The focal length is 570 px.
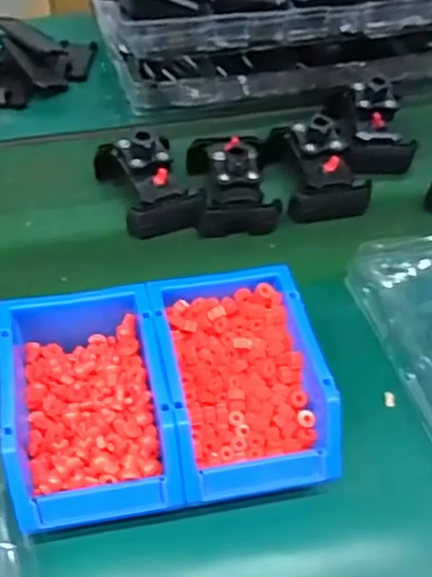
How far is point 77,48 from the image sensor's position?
36.55 inches

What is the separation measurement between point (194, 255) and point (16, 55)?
0.40m

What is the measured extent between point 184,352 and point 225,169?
0.26m

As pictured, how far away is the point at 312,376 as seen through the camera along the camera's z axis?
0.45m

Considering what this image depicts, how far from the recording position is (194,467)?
1.318 ft

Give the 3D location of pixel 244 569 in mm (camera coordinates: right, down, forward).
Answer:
(23, 212, 402)

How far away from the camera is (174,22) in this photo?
0.77 m

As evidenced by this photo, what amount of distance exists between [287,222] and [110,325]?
27.7 centimetres

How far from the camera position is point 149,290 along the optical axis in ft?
1.59

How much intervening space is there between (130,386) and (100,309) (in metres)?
0.08

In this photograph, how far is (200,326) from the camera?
49.3 centimetres

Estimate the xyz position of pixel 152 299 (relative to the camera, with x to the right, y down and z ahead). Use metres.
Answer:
(-0.053, 0.013, 0.477)

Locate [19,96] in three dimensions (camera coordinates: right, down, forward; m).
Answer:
(-0.270, -0.244, 0.849)

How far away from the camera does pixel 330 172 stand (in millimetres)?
694

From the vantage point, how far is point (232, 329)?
0.49 metres

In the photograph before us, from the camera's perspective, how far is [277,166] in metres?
0.78
